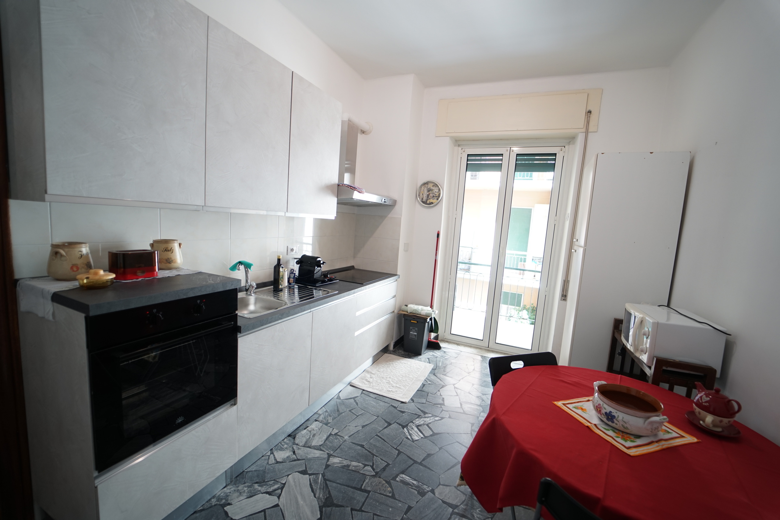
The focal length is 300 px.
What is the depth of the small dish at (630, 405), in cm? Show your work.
Edges: (594, 393), (668, 420)
True span ≈ 32.6 cm
Span in the image = √((668 - 594)² + (420 - 393)²) = 79 px
Distance from the camera = focal length · true span / span in the image = 300 · 32.6 / 79 = 123.8 cm
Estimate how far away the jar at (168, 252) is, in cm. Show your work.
Edges: (149, 245), (181, 245)
True span ≈ 18.3 cm
Span in the image = 181 - 149 = 32 px
Distance from the camera = focal length · true span / span in the image = 300 · 18.3 / 32 = 171.6 cm
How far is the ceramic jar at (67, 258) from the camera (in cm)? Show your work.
Edges: (47, 263), (93, 263)
True span ≈ 19.6 cm
Span in the image = 93 - 47 = 46 px
Distance from the camera = focal length · true span / span in the image = 300 · 19.6 / 46 = 127.8 cm
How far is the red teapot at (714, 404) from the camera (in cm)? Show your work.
Edges: (695, 383), (738, 413)
True span ≈ 21.9 cm
Span in the image = √((738 - 695)² + (413 - 383)²) = 52 px
Distance from the camera = focal length · true span / span in the image = 300 · 21.9 / 52 = 126.3 cm
